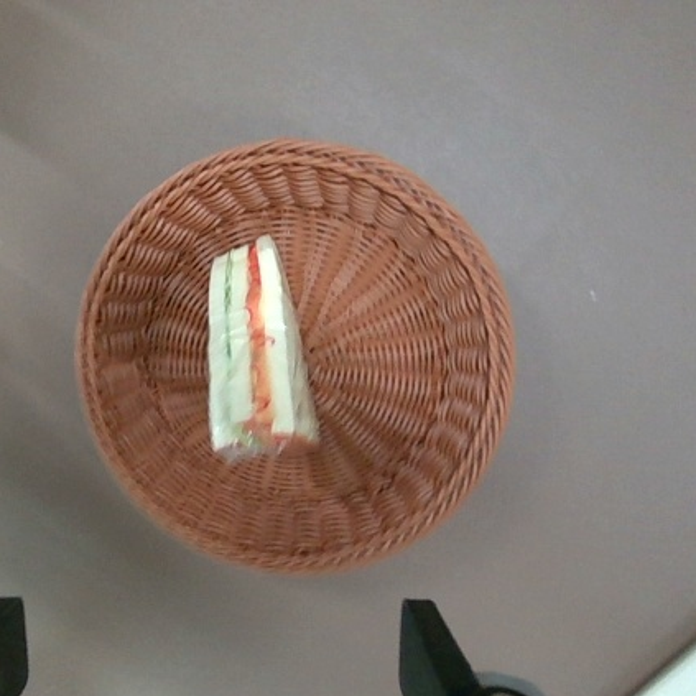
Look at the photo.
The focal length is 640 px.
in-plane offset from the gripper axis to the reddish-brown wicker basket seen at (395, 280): right by 10.3 centimetres / up by 8.9 centimetres
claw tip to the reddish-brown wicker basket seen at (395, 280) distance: 32.4 centimetres
